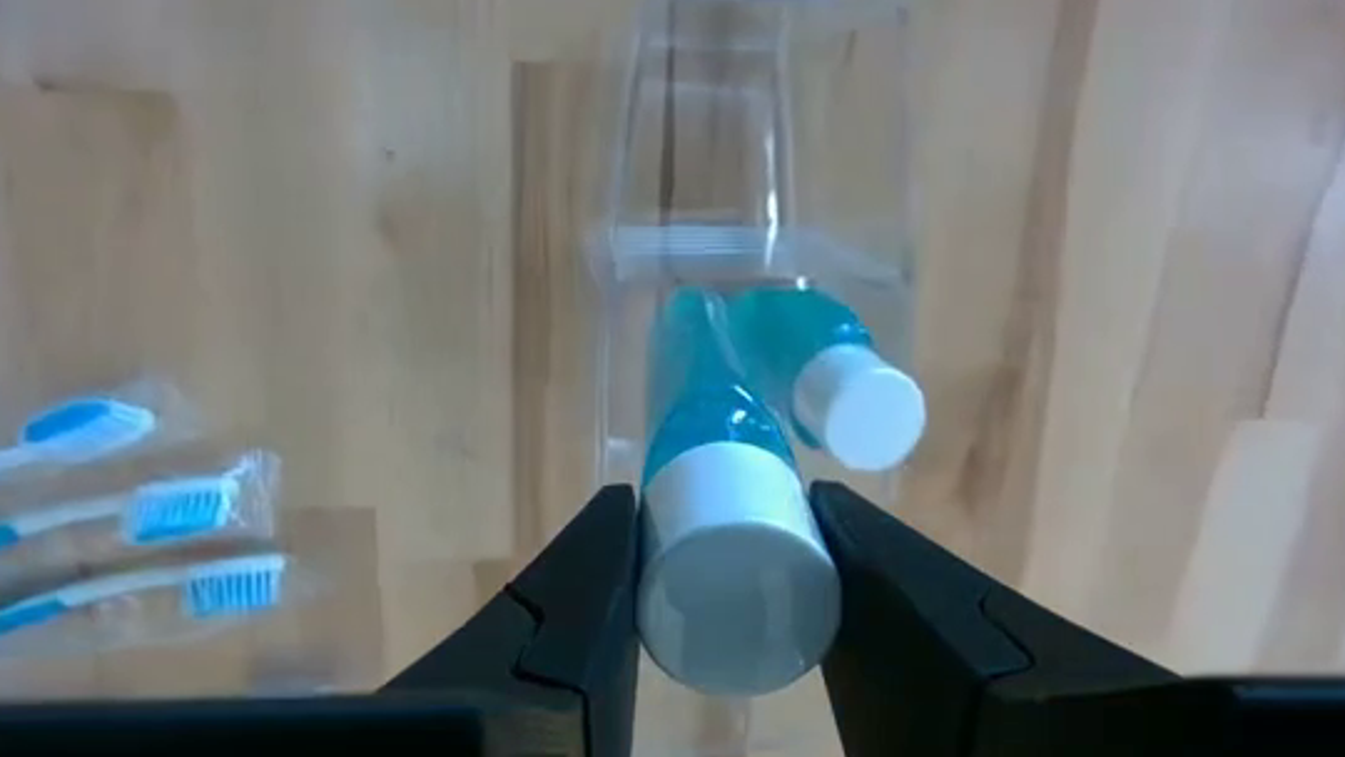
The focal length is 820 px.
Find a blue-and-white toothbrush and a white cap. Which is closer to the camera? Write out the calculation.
Blue-and-white toothbrush: at (175, 511), depth ~ 23.7 cm
White cap: at (740, 591), depth ~ 8.4 cm
Depths: 8.4 < 23.7
Answer: white cap
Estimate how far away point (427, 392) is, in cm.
23.8
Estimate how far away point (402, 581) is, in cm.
25.2
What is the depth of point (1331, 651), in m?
0.33
